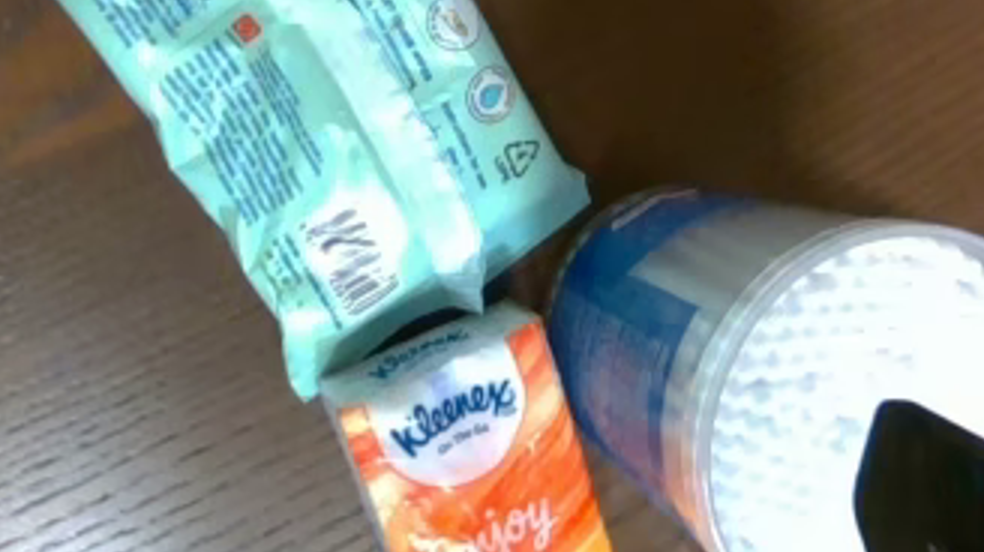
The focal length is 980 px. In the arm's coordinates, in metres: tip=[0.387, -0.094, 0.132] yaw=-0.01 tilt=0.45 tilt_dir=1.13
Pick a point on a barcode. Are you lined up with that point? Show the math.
Barcode: pixel (349, 262)
Spot straight below the gripper: (241, 285)
Error right in the image ~ 0.024 m
Error up in the image ~ 0.005 m
Image right, in the arm's axes = (cos(yaw), sin(yaw)) = (cos(-0.01), sin(-0.01)) = (1.000, -0.010)
Image up, in the arm's axes = (-sin(yaw), cos(yaw)) = (0.010, 1.000)
Move = error right * image right + error up * image up = 0.024 * (1.000, -0.010) + 0.005 * (0.010, 1.000) = (0.024, 0.005) m
New position = tip + move = (0.387, -0.094) + (0.024, 0.005) = (0.411, -0.089) m
Distance to move = sqrt(0.024**2 + 0.005**2) = 0.025 m
Lined up (within 0.02 m)? 0.025 >= 0.02, so no
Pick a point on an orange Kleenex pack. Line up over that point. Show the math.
Orange Kleenex pack: pixel (451, 403)
Spot straight below the gripper: (241, 285)
Error right in the image ~ 0.045 m
Error up in the image ~ -0.026 m
Image right, in the arm's axes = (cos(yaw), sin(yaw)) = (cos(-0.01), sin(-0.01)) = (1.000, -0.010)
Image up, in the arm's axes = (-sin(yaw), cos(yaw)) = (0.010, 1.000)
Move = error right * image right + error up * image up = 0.045 * (1.000, -0.010) + (-0.026) * (0.010, 1.000) = (0.045, -0.026) m
New position = tip + move = (0.387, -0.094) + (0.045, -0.026) = (0.432, -0.120) m
Distance to move = sqrt(0.045**2 + (-0.026)**2) = 0.052 m
Lined up before the move (within 0.02 m)? 0.052 >= 0.02, so no
